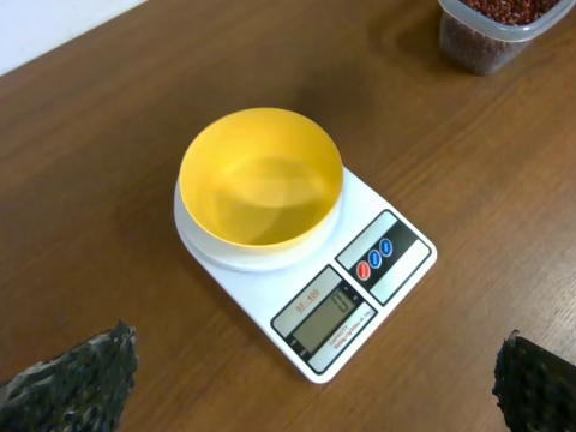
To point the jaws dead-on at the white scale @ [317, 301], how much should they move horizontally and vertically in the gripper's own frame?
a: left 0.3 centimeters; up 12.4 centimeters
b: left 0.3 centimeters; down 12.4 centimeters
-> b: left 0.3 centimeters; down 12.4 centimeters
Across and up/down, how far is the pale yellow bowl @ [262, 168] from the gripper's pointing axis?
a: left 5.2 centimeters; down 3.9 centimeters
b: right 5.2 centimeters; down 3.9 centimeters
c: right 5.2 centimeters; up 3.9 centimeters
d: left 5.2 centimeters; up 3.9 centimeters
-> a: left 5.2 centimeters; down 3.9 centimeters
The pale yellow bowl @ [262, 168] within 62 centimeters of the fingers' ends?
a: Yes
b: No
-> a: Yes
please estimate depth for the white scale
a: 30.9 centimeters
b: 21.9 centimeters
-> a: 30.9 centimeters
